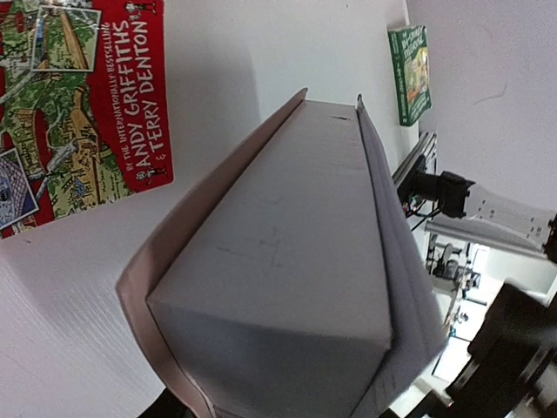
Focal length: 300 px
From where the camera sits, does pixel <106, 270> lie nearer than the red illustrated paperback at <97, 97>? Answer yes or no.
no
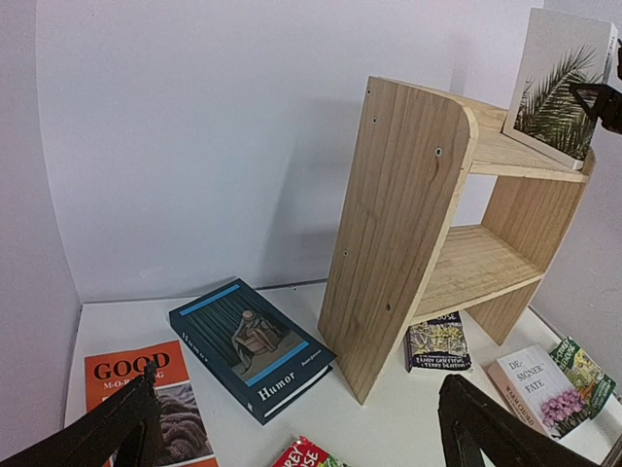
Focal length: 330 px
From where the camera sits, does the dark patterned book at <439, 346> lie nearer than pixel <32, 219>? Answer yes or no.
no
